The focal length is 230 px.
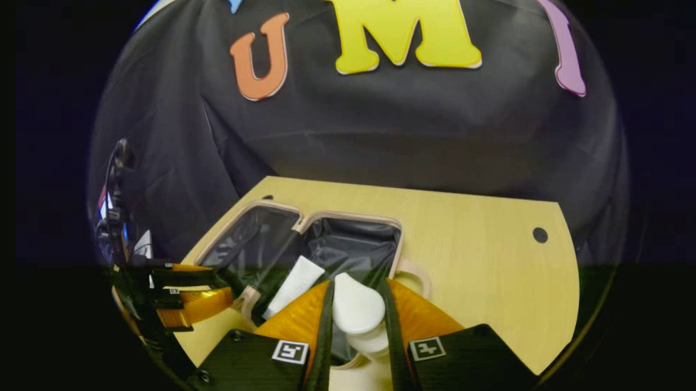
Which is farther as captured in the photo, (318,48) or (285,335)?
(318,48)

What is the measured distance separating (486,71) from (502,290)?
52.4 cm

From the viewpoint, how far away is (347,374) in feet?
0.793

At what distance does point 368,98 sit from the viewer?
0.547 metres

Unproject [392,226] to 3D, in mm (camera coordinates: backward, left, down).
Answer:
(-420, -82, 64)

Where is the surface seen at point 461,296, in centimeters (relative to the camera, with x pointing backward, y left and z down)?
(-33.6, -19.8, 19.9)

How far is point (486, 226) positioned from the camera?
0.453 metres

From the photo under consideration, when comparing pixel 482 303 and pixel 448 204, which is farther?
pixel 448 204

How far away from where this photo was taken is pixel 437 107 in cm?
50.4

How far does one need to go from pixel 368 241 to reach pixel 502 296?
0.948ft

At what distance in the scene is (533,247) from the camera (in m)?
0.371

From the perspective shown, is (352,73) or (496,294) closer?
(496,294)

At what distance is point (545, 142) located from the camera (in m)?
0.434

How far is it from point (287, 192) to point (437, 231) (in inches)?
17.40

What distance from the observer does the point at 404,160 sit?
0.627 m

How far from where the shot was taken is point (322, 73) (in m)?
0.543

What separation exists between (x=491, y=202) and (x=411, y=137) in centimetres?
28.0
